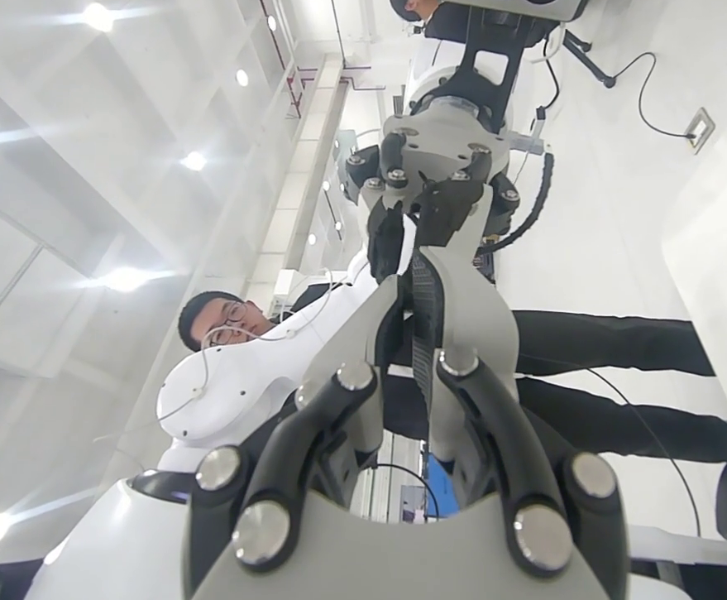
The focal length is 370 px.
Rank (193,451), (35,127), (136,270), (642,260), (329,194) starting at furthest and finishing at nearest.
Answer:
(329,194), (136,270), (35,127), (642,260), (193,451)

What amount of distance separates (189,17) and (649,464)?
17.891 feet

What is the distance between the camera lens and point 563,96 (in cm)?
235.1

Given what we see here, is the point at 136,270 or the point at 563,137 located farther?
the point at 136,270

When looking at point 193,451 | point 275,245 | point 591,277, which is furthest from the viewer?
point 275,245

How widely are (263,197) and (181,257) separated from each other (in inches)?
58.35

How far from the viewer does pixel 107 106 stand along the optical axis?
3.540m

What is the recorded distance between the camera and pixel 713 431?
894 mm

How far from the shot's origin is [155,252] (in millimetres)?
4104

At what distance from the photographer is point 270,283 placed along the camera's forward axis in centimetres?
495.7

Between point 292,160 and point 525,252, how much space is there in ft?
12.579

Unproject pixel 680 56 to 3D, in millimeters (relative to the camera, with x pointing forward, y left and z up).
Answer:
(1221, -1221, 940)

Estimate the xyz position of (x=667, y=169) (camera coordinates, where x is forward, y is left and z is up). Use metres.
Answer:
(1.316, -1.230, 0.529)

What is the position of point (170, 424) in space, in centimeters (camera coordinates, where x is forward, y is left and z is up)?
(46.3, 21.6, -13.8)

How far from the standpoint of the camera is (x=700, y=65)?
3.686ft

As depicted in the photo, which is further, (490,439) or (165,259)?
(165,259)

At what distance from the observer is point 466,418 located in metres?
0.080

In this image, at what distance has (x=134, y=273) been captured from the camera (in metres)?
3.967

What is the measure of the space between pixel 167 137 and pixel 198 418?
4.465 meters

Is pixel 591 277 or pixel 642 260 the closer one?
pixel 642 260

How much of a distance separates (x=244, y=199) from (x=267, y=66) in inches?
82.36

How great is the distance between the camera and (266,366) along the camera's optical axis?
477mm

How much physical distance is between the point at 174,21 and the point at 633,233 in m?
4.766
